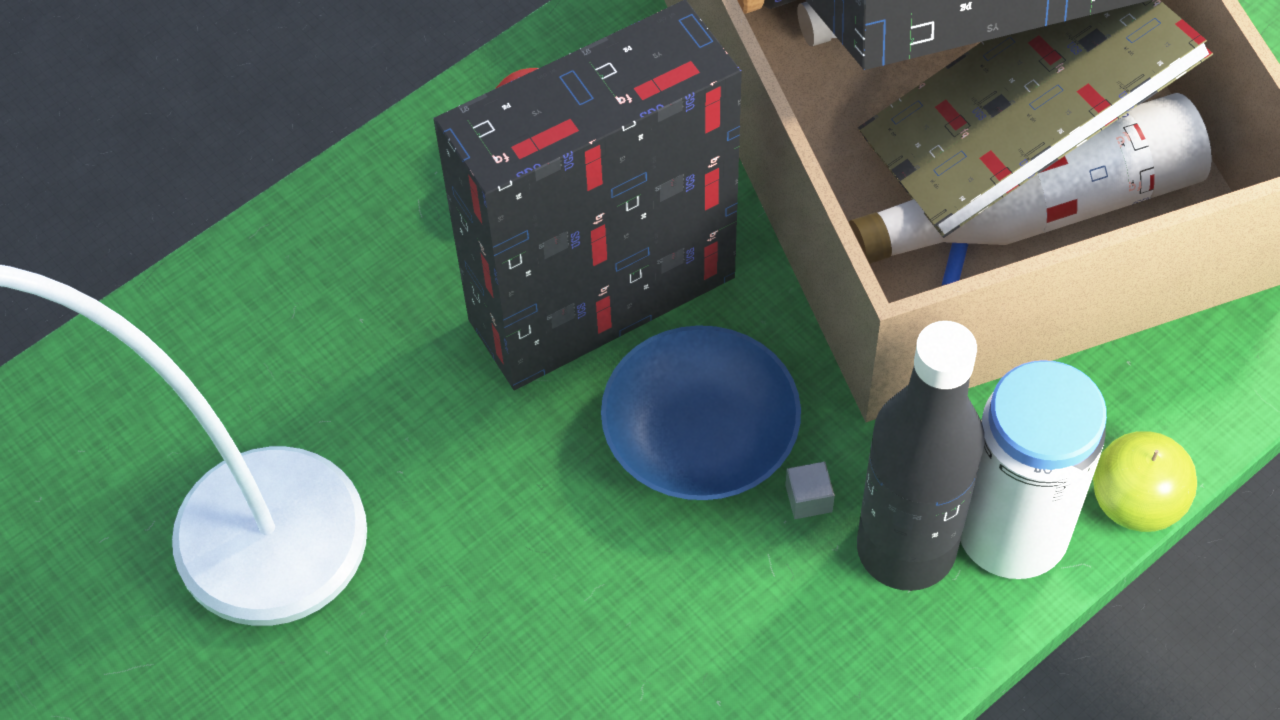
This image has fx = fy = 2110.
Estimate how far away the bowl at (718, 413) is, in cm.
128.3
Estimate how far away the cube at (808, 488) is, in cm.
128.3
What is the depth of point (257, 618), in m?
1.235
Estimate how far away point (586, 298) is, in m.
1.283
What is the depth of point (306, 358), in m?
1.340
